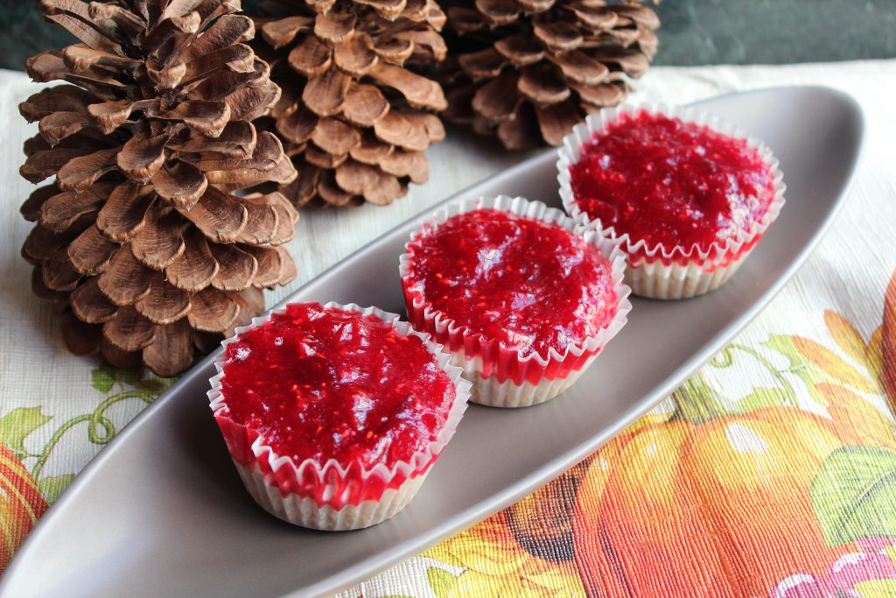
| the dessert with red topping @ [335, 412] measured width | 6.6 cm |
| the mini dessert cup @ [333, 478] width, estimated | 6.1 cm |
